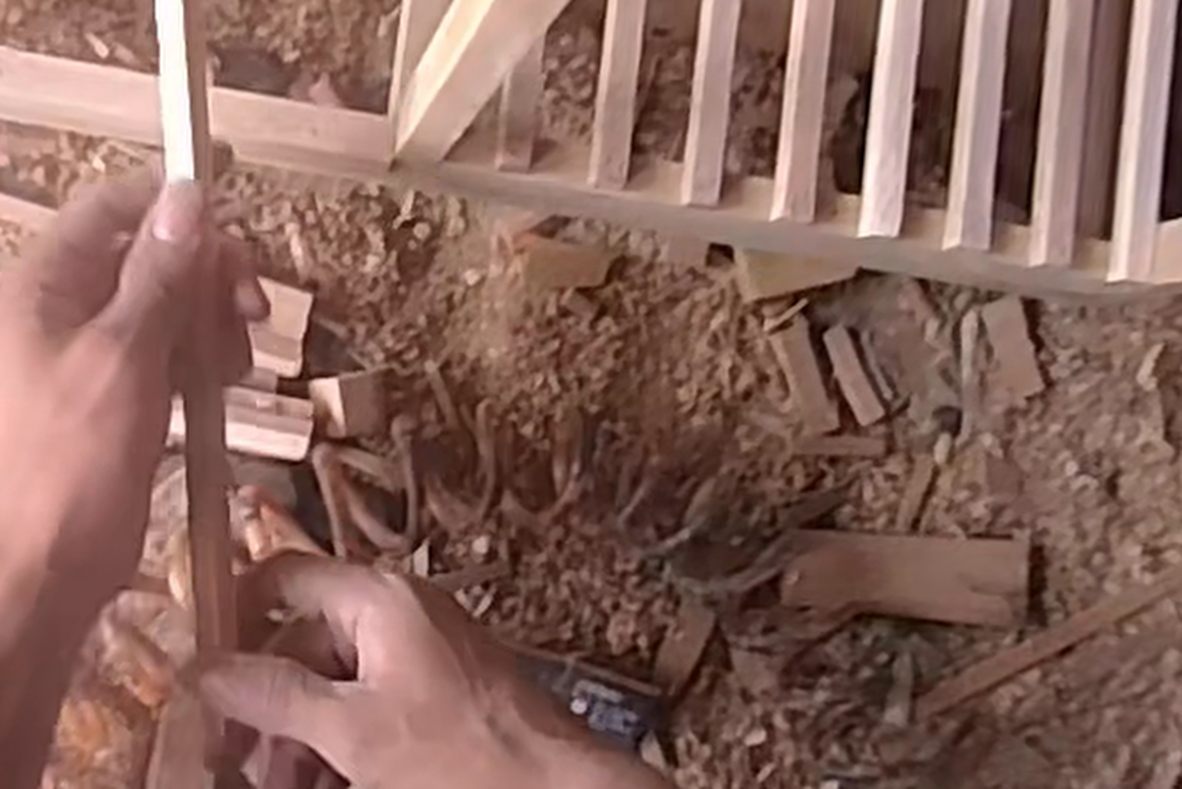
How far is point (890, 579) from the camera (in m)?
0.58
